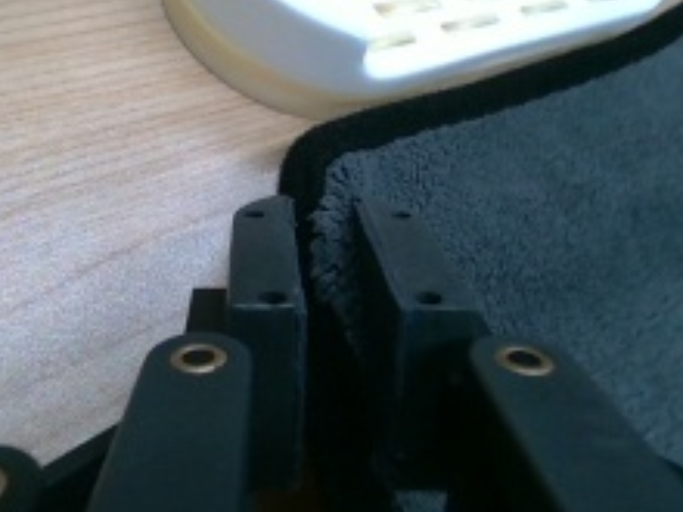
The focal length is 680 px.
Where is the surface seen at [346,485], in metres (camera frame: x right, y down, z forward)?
(0.000, 0.029, 0.087)

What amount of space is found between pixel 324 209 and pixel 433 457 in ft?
0.14

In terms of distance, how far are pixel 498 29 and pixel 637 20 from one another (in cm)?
6.6

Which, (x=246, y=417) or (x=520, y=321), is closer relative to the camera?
(x=246, y=417)

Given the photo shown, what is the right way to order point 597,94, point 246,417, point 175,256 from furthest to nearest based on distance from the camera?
point 597,94
point 175,256
point 246,417

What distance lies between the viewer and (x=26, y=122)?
0.11 metres

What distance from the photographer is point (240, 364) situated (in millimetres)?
69

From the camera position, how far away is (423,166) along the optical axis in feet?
0.46

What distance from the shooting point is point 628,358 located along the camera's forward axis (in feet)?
0.43

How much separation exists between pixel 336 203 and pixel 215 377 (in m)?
0.05

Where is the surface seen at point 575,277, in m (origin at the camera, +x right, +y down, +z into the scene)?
(0.045, 0.004, 0.139)

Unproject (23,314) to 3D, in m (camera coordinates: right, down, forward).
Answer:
(-0.049, 0.009, 0.098)

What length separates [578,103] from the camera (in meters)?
0.18

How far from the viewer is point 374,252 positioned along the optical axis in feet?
0.29

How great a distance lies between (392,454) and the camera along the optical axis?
82mm

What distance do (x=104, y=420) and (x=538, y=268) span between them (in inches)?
3.32

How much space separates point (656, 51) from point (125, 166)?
0.572 feet

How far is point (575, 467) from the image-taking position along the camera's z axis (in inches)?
2.30

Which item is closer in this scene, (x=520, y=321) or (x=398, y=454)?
(x=398, y=454)

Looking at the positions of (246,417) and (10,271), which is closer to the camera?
(246,417)

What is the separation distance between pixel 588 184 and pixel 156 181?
103 mm

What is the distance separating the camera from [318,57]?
128 mm

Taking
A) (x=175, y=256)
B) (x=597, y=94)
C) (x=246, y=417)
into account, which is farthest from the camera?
(x=597, y=94)
